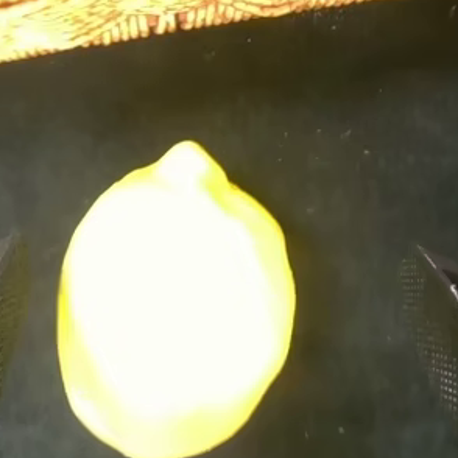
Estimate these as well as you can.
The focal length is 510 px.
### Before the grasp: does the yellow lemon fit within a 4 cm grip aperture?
no

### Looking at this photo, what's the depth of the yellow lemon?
11.6 cm

